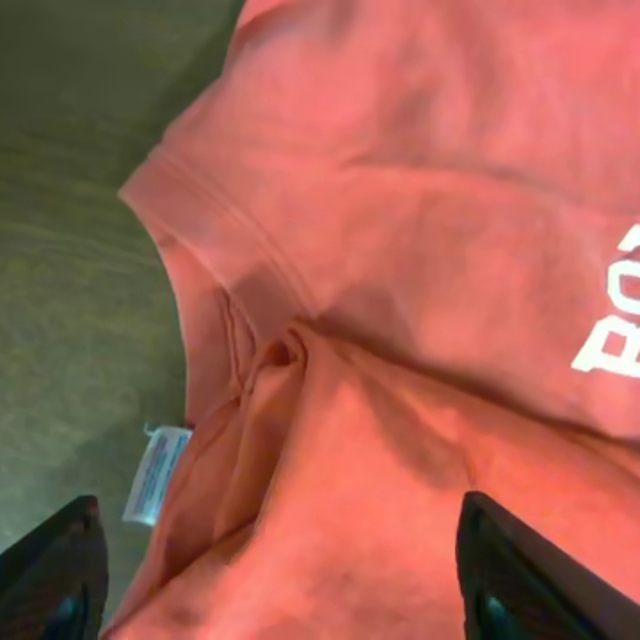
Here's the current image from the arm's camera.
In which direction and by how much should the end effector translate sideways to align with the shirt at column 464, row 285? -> From here, 61 mm right.
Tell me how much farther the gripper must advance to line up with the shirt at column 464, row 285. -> 111 mm more.
